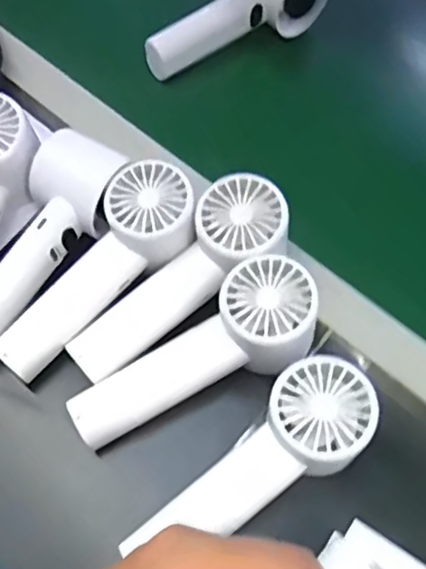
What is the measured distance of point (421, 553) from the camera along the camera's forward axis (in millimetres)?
342

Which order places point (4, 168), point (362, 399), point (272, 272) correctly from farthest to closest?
point (4, 168) → point (272, 272) → point (362, 399)

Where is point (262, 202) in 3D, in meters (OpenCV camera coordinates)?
(0.029, -0.047, 0.370)

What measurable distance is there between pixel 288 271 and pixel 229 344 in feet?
0.179

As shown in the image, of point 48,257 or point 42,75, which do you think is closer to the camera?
point 48,257

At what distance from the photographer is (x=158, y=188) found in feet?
1.243

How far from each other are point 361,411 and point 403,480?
6.9cm

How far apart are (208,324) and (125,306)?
0.054 m

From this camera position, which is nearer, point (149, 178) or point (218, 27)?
point (149, 178)

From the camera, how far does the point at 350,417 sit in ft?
1.035

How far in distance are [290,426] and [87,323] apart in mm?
141

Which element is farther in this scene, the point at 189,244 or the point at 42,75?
the point at 42,75

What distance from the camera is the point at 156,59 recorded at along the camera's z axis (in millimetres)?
486

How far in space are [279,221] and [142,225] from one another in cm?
8.1

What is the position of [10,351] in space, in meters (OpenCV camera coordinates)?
(-0.123, 0.040, 0.368)

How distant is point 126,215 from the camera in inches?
14.78

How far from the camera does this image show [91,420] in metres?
0.350

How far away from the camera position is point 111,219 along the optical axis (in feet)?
1.240

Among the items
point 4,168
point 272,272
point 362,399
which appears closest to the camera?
point 362,399

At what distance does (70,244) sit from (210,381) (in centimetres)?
13.0

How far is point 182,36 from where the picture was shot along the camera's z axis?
1.584ft

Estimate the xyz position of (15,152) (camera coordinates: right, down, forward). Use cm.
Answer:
(-12.3, -8.1, 38.7)

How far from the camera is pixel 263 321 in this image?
34.3cm
